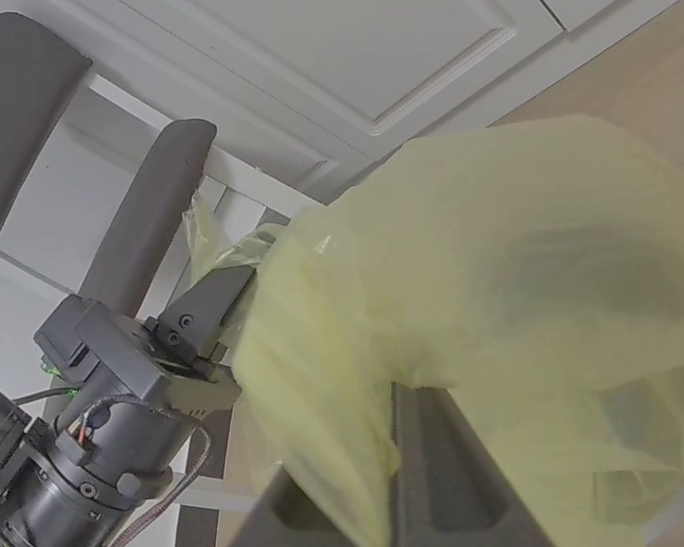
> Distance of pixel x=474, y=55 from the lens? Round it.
I'd estimate 53cm.
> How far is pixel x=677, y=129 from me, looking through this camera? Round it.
That's 39cm.
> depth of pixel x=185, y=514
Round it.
About 92cm.
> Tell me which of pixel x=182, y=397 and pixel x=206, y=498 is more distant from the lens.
Pixel x=206, y=498 is more distant.
